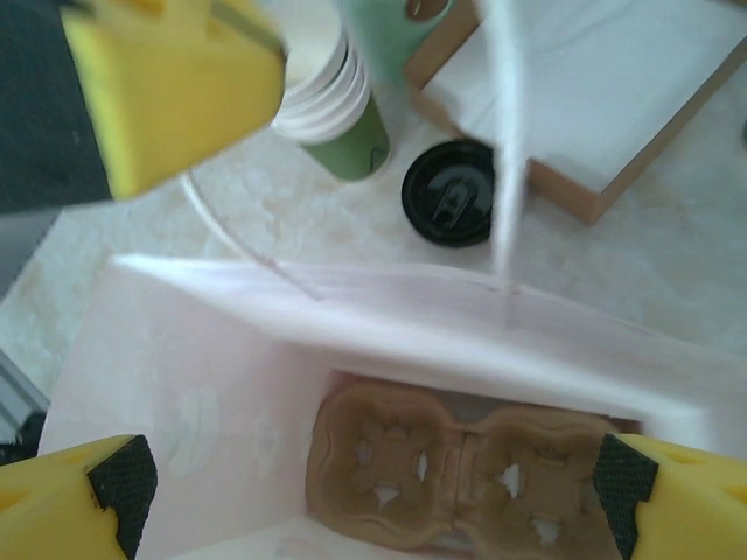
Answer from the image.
<question>Seen from the wrist camera, if the arm fetches the black lid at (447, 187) and brings it back to the gripper's starting point, is the trip out a move to the left?</question>
<answer>No</answer>
<question>Does a band rising from the image's bottom edge touch the black lid before it touches the brown cup carrier?</question>
<answer>No</answer>
<question>Which way, right or left, should a helper shove the black lid, as seen by the camera, so the gap between it and the gripper grows?</question>
<answer>Right</answer>
